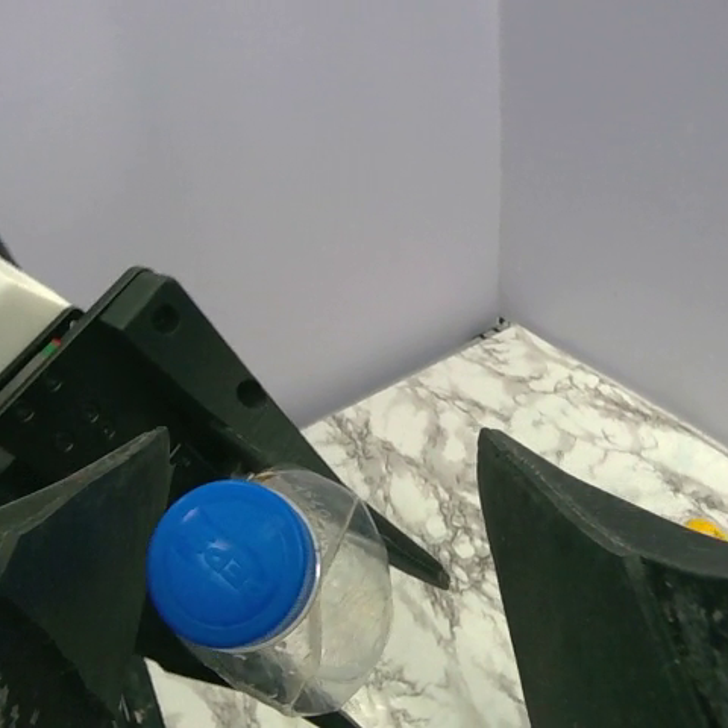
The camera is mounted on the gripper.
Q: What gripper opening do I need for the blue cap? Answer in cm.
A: 2.9 cm, roughly.
